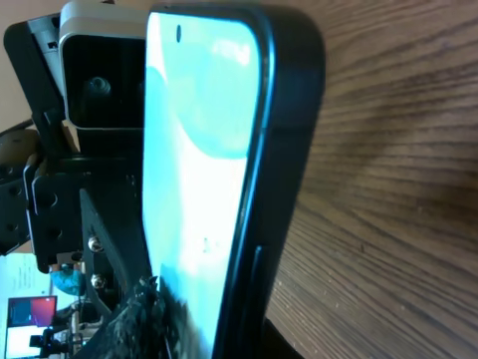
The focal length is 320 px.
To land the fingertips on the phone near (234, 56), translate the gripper 7 mm right, 67 mm up and 17 mm back.
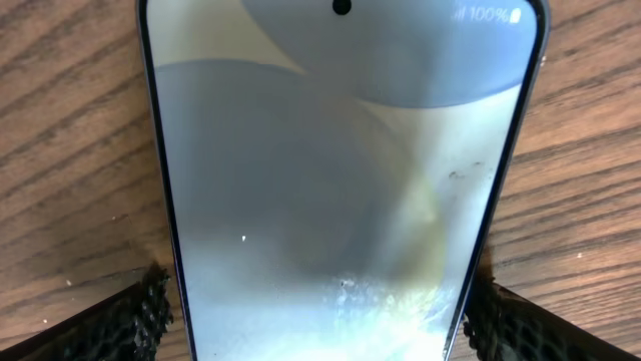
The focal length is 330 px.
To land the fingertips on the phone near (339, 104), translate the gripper 5 mm right, 57 mm up and 3 mm back.
